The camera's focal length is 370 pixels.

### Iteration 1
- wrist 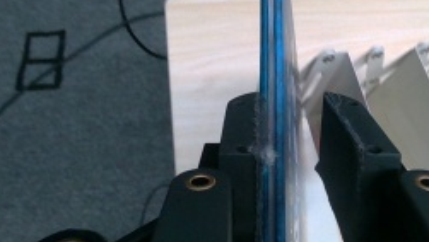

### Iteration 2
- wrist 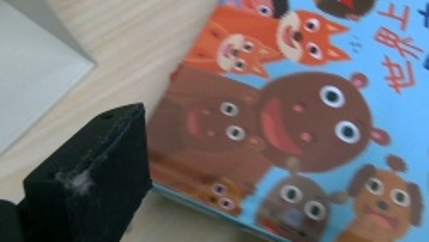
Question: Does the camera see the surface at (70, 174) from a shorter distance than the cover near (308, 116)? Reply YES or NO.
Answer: YES

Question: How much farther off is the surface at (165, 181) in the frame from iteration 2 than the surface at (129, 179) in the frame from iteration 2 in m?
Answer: Roughly 0.043 metres.

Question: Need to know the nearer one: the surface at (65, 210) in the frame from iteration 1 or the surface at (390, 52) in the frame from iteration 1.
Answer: The surface at (390, 52) in the frame from iteration 1 is closer to the camera.

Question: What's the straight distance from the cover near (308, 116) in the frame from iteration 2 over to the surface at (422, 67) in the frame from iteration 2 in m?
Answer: Around 0.061 metres.

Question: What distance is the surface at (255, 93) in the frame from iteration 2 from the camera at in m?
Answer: 0.144 metres, roughly.

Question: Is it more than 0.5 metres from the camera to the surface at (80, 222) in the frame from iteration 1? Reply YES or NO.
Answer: YES

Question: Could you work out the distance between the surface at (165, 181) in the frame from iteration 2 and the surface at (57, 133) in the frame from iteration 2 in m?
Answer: 0.064 metres

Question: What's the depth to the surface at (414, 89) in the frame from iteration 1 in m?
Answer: It's 0.287 metres away.

